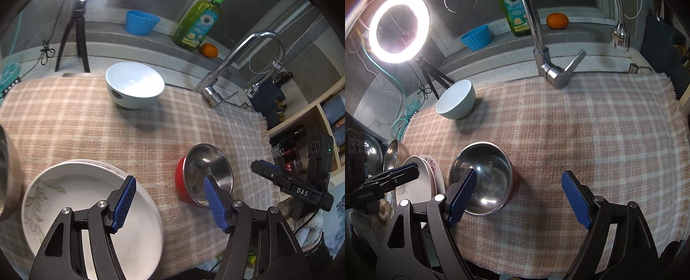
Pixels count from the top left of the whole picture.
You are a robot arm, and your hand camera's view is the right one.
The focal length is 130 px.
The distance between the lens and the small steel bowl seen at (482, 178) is 21 cm.
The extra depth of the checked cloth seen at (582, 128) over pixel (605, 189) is 5 cm.
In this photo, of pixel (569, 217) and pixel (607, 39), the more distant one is pixel (607, 39).
